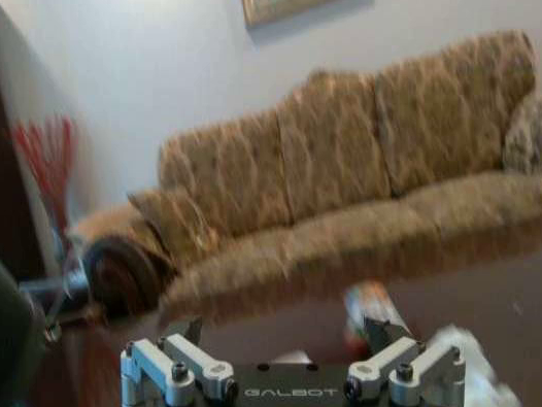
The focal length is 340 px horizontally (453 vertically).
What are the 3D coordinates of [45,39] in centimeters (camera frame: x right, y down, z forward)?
(-152.1, -82.9, 222.7)

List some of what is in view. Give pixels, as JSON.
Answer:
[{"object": "wrapper", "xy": [367, 303]}, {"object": "tissue", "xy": [471, 381]}]

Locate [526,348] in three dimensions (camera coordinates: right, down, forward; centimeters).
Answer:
(29.1, 12.5, 38.4)

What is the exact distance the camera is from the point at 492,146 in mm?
1631

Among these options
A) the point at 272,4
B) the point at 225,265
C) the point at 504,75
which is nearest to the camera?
the point at 225,265

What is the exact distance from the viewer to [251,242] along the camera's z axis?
159.6 cm

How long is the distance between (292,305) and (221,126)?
1.354m

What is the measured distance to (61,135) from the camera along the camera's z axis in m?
2.217

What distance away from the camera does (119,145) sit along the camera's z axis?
2228mm

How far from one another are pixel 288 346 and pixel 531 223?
1.978 ft

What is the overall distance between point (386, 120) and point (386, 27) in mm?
523

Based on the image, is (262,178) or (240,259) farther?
(262,178)

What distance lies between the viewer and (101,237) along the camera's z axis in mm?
1347

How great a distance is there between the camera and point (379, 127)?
69.38 inches

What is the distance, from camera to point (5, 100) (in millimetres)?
2299

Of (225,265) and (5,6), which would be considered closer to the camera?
(225,265)

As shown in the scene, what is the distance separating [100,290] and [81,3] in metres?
1.588

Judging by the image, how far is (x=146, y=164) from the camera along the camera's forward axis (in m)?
2.216
